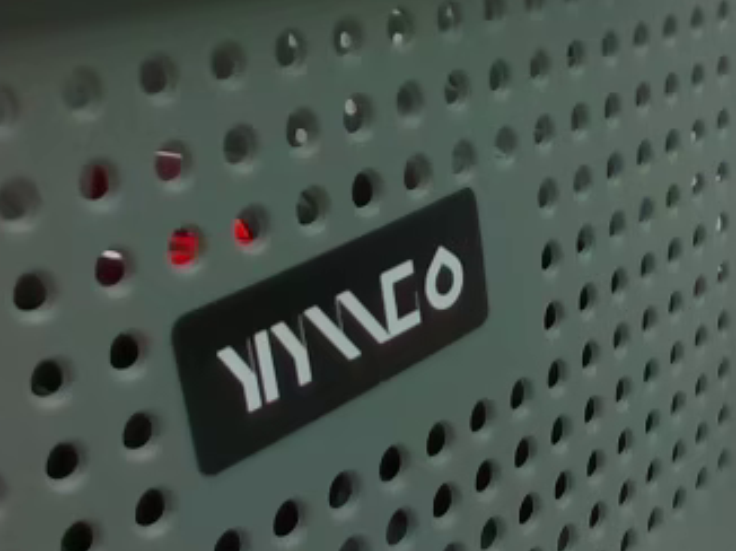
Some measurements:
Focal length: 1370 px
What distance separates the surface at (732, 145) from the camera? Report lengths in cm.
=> approximately 26.5 cm
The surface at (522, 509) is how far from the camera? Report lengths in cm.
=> approximately 22.9 cm
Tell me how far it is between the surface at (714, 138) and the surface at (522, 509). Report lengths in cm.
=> approximately 8.2 cm
